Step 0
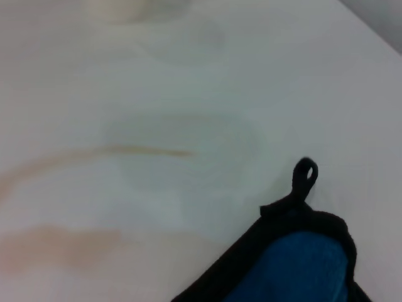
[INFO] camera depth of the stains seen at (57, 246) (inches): 8.4
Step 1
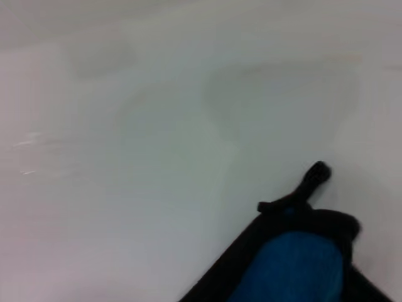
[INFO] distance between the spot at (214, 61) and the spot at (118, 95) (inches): 2.9
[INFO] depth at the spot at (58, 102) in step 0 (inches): 10.7
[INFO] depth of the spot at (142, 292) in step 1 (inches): 8.3
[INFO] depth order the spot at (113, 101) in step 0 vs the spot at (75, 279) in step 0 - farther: spot at (113, 101) in step 0
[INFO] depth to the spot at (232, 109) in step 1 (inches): 10.3
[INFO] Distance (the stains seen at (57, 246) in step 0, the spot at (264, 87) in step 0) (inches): 7.3
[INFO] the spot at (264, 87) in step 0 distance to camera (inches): 11.8
